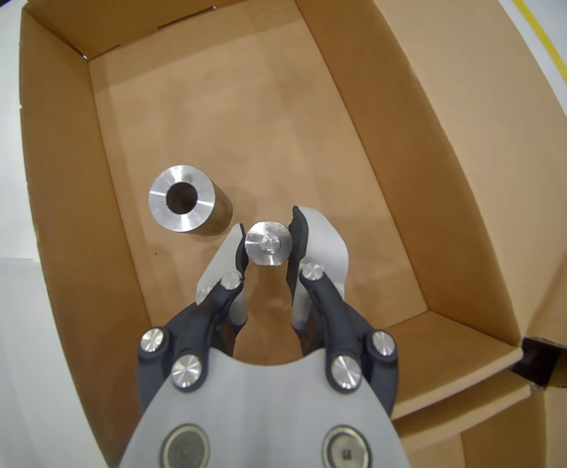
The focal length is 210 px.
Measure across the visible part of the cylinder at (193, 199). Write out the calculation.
Actual size ≈ 3.6 cm
Edges: (165, 228), (212, 181)
Size in pixels = √((212 − 165)² + (228 − 181)²) = 66 px
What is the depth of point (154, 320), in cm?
15.9
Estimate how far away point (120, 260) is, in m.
0.153
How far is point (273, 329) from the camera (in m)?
0.154
